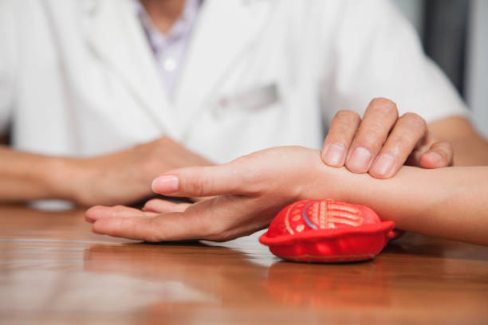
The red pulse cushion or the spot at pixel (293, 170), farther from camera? The spot at pixel (293, 170)
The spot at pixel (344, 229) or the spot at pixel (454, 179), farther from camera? The spot at pixel (454, 179)
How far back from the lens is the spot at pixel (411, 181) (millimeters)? About 558 mm
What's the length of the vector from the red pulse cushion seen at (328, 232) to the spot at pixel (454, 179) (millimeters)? About 158 mm
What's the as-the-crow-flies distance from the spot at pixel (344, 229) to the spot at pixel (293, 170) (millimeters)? About 87 mm
